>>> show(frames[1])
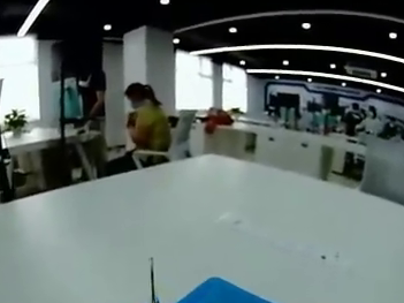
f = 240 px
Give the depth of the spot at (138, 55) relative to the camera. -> around 403 cm
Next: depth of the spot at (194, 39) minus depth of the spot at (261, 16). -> around 156 cm
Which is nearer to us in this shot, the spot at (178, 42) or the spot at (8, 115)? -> the spot at (8, 115)
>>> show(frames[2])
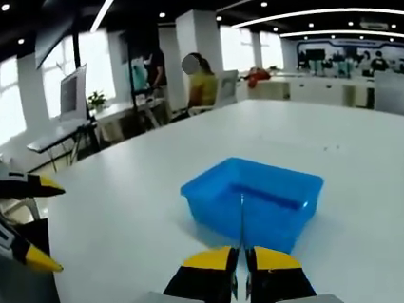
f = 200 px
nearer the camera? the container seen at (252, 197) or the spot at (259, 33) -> the container seen at (252, 197)
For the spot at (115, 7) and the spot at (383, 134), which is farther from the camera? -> the spot at (115, 7)
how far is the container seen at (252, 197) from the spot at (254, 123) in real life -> around 44 cm
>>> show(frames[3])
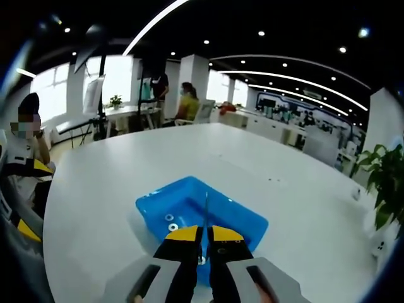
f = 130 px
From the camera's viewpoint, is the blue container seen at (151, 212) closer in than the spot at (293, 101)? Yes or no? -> yes
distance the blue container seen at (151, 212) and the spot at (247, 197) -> around 22 cm
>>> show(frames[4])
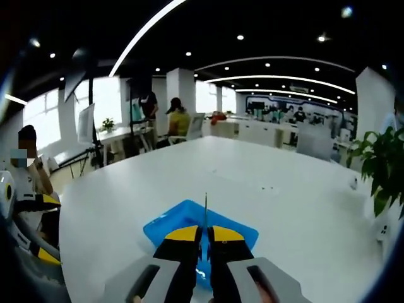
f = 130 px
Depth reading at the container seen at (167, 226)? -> around 24 cm
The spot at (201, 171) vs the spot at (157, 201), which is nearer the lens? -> the spot at (157, 201)
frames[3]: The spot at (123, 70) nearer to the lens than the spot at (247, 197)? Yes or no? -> no
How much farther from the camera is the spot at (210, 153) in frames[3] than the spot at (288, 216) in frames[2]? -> 25 cm
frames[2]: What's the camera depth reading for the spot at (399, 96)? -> around 89 cm
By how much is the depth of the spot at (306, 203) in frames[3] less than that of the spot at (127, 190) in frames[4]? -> 12 cm
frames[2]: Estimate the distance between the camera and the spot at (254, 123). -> around 70 cm
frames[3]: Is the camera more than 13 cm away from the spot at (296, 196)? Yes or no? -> yes
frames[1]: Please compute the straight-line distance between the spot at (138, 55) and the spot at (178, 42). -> around 150 cm
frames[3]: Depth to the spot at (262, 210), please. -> around 26 cm
